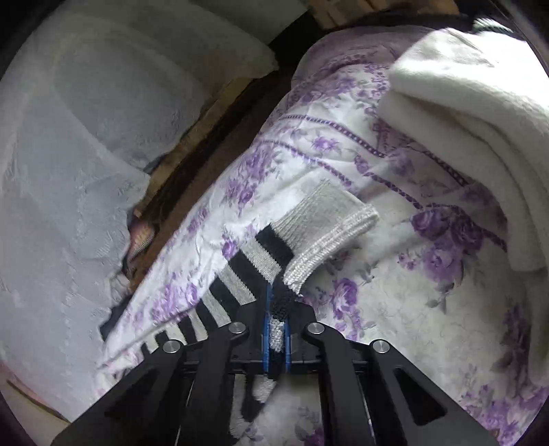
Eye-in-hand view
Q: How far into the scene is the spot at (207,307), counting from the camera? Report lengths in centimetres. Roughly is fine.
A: 13 cm
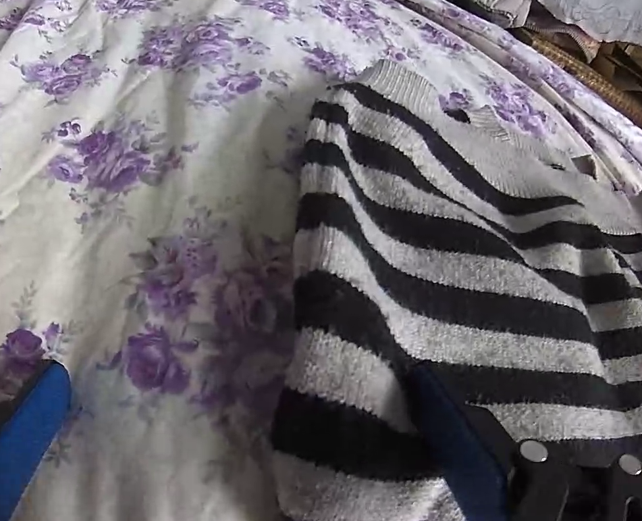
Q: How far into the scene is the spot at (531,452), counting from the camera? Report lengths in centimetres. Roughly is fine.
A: 7 cm
